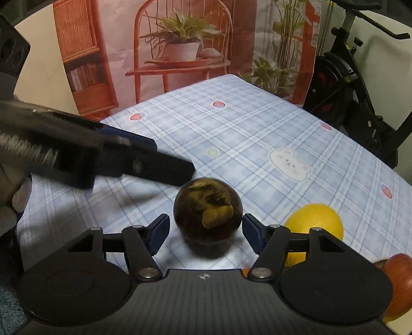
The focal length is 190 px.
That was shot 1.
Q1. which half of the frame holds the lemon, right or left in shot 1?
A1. right

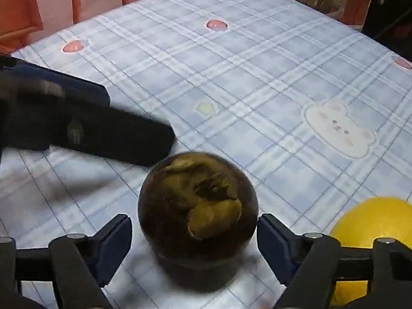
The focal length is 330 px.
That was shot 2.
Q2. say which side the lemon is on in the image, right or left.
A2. right

